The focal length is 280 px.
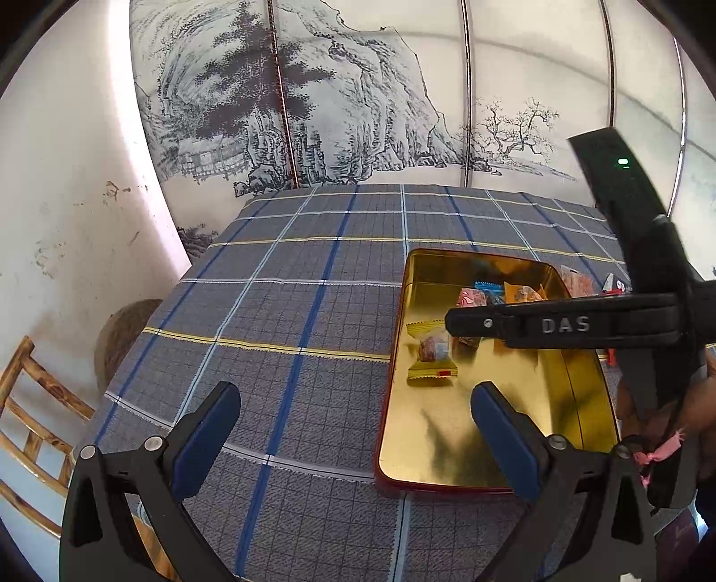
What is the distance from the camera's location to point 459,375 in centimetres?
22.6

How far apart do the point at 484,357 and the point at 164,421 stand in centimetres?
31.4

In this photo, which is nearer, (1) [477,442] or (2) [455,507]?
(2) [455,507]

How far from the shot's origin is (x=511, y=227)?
1.415 ft

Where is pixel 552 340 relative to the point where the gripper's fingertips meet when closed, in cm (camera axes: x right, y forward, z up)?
(8.4, -3.5, 2.0)

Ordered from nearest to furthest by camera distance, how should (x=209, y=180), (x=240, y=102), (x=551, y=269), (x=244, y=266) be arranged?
(x=551, y=269) → (x=244, y=266) → (x=240, y=102) → (x=209, y=180)

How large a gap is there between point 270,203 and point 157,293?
0.622 m

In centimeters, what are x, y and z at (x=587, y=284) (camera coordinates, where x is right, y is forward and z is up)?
(31.0, 27.1, 2.7)

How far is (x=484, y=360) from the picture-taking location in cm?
23.5

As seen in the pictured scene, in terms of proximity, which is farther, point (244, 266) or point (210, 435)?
point (244, 266)

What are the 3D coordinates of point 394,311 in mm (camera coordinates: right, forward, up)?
(41, 294, -7)

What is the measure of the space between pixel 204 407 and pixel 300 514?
129mm

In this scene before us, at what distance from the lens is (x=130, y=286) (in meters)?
0.707

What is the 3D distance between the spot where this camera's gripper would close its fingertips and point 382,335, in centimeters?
14.2

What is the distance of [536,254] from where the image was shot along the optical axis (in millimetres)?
363

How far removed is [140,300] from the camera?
0.754 m

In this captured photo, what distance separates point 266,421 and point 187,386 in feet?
0.333

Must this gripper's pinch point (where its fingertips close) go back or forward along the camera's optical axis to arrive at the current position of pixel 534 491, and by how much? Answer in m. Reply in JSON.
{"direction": "back", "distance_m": 0.080}

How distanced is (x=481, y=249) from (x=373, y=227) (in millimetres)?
179

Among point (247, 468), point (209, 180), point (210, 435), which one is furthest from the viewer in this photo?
point (209, 180)

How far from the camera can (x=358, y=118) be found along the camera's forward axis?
0.605 meters

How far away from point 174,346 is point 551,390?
0.405 m

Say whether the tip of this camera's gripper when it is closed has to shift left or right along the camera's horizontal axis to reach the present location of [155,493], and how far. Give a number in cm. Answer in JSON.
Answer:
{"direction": "left", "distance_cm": 4.9}

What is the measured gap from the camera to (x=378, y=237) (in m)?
0.418

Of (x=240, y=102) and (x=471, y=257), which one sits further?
(x=240, y=102)

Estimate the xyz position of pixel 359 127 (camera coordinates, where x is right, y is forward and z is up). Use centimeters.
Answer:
(0.9, 62.2, 46.9)

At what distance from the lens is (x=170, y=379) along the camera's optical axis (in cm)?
23.9
